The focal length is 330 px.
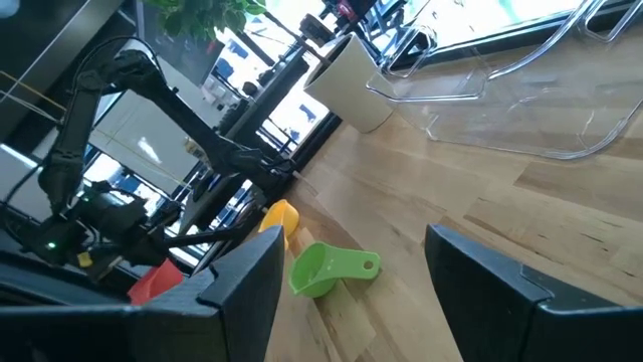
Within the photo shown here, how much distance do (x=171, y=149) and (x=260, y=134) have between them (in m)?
2.56

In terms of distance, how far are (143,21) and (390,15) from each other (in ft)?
9.23

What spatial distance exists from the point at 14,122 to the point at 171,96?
11.527ft

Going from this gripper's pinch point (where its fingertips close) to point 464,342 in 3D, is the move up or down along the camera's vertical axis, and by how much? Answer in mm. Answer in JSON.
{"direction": "down", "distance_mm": 23}

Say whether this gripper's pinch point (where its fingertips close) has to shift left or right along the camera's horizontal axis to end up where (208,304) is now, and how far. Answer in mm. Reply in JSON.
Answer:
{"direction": "left", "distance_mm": 32}

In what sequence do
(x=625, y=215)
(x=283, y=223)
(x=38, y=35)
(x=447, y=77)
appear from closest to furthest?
1. (x=625, y=215)
2. (x=447, y=77)
3. (x=283, y=223)
4. (x=38, y=35)

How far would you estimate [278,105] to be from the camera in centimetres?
116.0

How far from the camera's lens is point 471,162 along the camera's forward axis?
34.4cm

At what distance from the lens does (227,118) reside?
48.59 inches

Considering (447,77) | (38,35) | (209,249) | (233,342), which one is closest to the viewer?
(233,342)

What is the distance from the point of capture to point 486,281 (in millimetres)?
73

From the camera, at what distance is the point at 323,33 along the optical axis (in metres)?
3.00

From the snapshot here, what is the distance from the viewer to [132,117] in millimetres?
3094

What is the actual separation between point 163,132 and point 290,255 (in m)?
3.17

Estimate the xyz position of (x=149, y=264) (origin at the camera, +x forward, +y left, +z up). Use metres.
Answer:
(0.566, 0.313, -0.145)

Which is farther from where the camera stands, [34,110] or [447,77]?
[34,110]

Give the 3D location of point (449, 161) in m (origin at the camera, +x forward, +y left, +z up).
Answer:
(0.371, -0.139, 0.024)

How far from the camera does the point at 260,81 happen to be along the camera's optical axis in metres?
1.36

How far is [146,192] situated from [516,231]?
3725 mm

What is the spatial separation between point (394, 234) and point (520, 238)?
5.45 inches

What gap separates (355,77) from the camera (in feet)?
1.75

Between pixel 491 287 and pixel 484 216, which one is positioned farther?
pixel 484 216

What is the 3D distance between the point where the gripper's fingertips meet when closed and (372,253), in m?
0.24

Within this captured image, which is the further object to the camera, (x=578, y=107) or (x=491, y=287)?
(x=578, y=107)

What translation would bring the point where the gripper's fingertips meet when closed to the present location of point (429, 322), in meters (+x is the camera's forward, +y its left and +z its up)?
(0.153, -0.072, -0.095)

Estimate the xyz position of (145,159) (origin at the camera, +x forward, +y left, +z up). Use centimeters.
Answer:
(323.5, 182.9, 22.7)

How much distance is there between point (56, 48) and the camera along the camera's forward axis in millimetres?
2969
